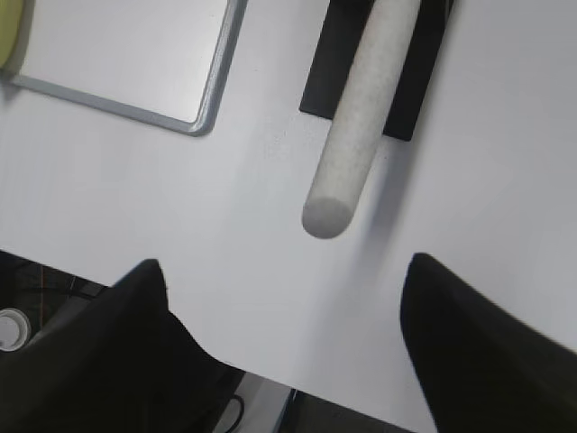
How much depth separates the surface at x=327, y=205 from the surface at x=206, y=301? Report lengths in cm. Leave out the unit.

15.4

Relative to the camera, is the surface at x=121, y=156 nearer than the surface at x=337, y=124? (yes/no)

no

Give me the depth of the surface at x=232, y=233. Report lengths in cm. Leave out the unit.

31.4

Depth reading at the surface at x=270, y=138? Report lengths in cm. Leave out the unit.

31.1

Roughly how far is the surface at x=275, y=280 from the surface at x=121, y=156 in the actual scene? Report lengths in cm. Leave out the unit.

14.2

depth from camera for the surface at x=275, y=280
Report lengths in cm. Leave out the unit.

31.2

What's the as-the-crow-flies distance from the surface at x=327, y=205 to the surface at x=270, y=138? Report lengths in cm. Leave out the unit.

15.8

